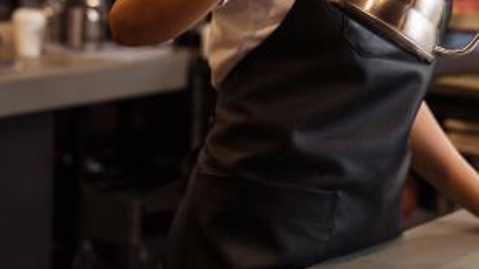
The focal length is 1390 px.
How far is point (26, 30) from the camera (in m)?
3.512
